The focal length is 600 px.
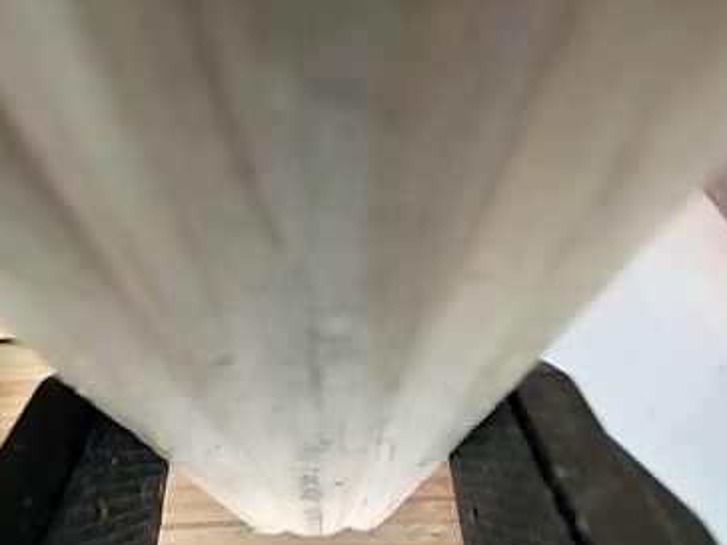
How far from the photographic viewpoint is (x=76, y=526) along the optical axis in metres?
0.057

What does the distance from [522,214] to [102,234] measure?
33 mm

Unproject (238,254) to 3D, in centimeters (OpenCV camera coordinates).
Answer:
(-1.0, -0.1, 4.7)

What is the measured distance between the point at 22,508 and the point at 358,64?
0.051m

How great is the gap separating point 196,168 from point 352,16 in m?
0.014

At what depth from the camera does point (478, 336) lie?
60 millimetres

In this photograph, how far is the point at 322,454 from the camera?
72 millimetres

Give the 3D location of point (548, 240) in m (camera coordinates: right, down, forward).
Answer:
(0.015, -0.003, 0.052)

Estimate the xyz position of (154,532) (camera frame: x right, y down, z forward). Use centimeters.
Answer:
(-2.9, 3.6, 7.9)

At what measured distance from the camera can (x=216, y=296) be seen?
5.1cm

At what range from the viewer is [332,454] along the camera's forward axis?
72 millimetres

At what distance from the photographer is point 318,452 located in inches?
2.80

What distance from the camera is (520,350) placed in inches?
2.53

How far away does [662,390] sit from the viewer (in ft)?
0.823

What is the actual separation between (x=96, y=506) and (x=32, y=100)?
0.044m

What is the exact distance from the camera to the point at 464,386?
0.217 feet

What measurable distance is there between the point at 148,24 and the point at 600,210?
1.42 inches

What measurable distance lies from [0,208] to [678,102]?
0.048 m
